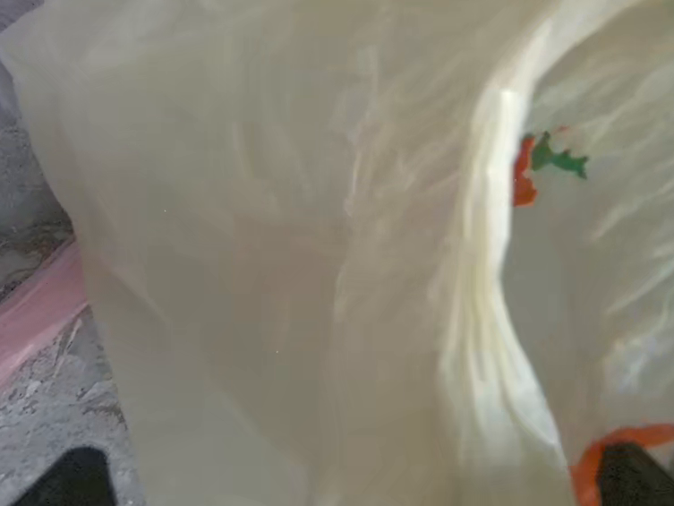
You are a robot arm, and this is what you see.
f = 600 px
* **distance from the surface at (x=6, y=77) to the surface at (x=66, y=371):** 135 millimeters
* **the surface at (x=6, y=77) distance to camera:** 292 millimeters
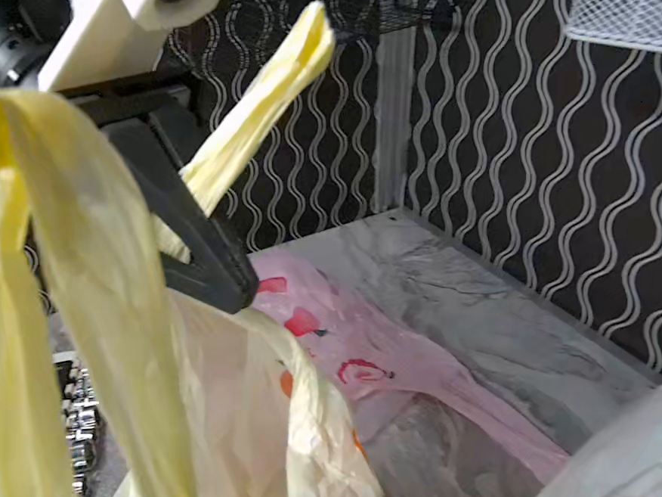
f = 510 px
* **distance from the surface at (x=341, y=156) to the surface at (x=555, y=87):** 338 millimeters
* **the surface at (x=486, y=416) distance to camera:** 539 millimeters
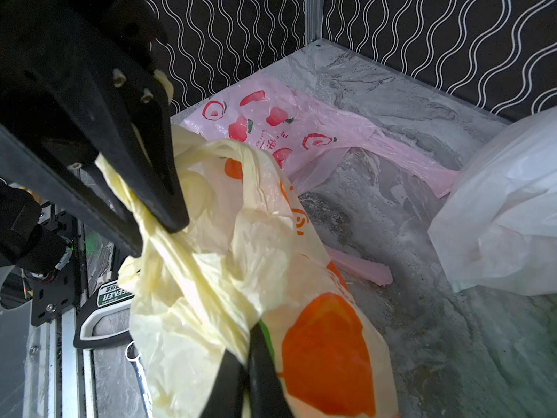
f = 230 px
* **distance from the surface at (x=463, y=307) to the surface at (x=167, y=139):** 351 millimeters
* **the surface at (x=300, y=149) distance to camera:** 439 millimeters
